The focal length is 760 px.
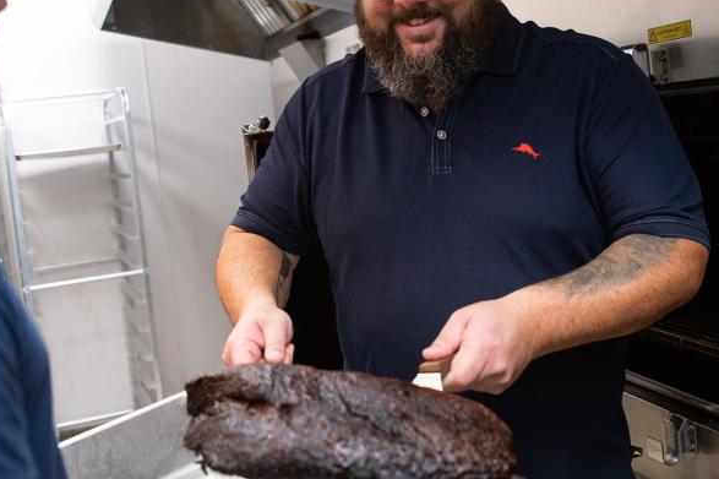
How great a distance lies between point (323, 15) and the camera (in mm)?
2906

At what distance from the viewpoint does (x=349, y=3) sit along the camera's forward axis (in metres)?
2.21

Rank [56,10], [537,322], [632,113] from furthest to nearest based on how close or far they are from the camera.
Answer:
[56,10]
[632,113]
[537,322]

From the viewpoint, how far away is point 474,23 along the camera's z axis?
126 cm

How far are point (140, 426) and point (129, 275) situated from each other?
240 cm

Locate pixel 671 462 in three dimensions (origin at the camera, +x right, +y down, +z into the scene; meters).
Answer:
(0.61, 0.44, 1.57)

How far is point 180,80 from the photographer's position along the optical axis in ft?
12.7

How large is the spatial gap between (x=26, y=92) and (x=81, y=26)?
1.42ft

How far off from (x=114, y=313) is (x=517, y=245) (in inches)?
122

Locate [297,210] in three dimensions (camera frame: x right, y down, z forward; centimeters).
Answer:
(-12, -6, 142)

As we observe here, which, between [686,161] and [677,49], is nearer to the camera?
[686,161]

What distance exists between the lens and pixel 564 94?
121 cm

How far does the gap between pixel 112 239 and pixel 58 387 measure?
2.61 feet

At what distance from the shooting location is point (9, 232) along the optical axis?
11.6ft

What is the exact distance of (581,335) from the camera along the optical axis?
1038 mm

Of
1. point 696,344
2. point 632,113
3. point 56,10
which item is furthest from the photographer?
point 56,10

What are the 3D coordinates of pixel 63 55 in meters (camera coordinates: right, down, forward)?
(-1.49, -0.92, 3.66)

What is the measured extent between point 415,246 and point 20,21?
3.11 meters

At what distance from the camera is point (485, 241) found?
119 cm

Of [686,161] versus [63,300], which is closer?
[686,161]

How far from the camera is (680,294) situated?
1.11 meters

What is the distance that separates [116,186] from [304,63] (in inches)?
48.5

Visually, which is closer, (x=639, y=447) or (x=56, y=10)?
(x=639, y=447)
